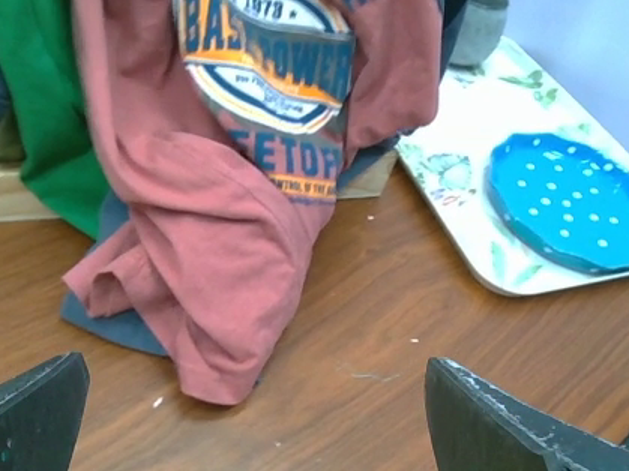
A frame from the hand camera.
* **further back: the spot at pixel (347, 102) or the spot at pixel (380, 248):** The spot at pixel (380, 248).
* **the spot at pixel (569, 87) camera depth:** 33 in.
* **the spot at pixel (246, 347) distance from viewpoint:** 15 in.
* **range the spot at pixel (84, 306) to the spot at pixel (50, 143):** 5 in.
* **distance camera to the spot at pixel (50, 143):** 17 in.
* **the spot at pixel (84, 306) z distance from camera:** 16 in.
